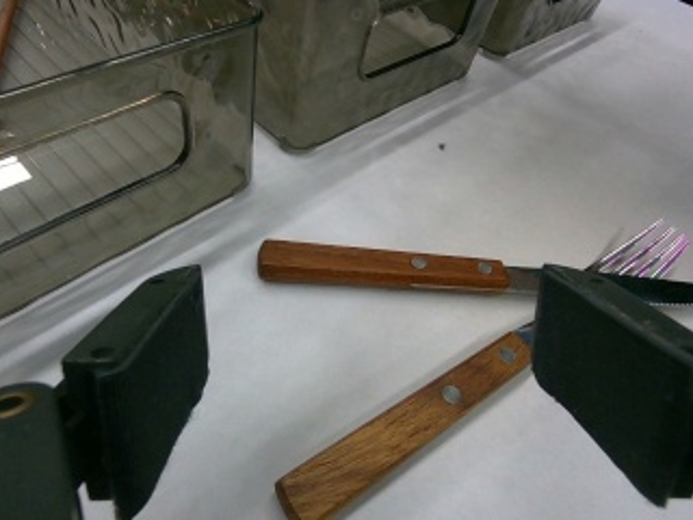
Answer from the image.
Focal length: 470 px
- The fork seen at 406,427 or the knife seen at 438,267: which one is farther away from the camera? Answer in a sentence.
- Of the two, the fork seen at 406,427 and the knife seen at 438,267, the farther is the knife.
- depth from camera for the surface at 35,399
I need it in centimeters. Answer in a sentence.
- The camera is separated from the surface at 35,399 by 6.1cm.
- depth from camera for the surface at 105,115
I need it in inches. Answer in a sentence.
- Looking through the camera, the surface at 105,115 is about 5.1in away.
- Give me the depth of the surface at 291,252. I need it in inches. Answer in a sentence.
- The estimated depth of the surface at 291,252 from the camera is 7.1in.
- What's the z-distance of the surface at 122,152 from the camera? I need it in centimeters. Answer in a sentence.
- From the viewpoint of this photo, the surface at 122,152 is 20.5cm away.
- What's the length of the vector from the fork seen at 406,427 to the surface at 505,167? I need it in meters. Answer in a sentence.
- In the real scene, the fork seen at 406,427 and the surface at 505,167 are separated by 0.161m, point to point.
